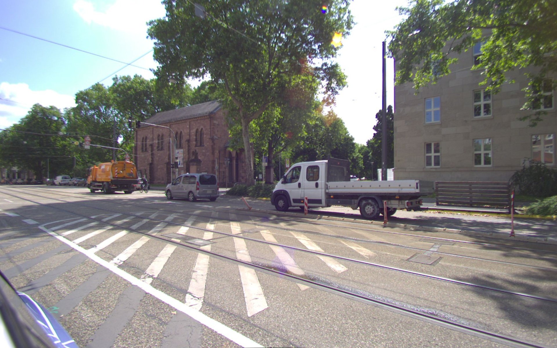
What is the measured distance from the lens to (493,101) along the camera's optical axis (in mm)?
20333

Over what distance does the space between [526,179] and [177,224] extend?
1954cm

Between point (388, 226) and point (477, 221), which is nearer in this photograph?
point (388, 226)

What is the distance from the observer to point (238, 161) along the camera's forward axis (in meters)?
42.9

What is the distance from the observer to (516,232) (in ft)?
26.5

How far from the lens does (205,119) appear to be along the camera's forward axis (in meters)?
39.5

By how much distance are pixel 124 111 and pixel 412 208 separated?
60.2m

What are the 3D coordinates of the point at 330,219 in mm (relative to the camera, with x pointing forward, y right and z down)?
(11140, 2162, 1720)

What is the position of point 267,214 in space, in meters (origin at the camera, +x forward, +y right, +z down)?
(12.19, -0.30, 1.70)

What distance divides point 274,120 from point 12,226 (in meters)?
22.5

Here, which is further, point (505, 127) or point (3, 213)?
point (505, 127)

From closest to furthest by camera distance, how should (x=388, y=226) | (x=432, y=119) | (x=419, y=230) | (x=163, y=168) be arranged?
(x=419, y=230)
(x=388, y=226)
(x=432, y=119)
(x=163, y=168)

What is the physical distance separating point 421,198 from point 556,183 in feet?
40.5

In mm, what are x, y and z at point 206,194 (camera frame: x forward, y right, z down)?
(17521, -4061, 1247)

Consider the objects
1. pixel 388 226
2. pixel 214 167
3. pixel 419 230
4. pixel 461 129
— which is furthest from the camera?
pixel 214 167

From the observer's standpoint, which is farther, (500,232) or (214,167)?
(214,167)

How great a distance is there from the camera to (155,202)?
64.6 feet

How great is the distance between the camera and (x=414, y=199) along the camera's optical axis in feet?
31.6

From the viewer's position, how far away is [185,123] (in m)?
41.8

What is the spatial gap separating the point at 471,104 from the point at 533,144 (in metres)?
4.54

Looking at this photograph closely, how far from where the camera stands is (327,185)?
447 inches

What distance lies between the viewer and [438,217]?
11.7 metres

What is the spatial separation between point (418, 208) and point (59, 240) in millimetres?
10397
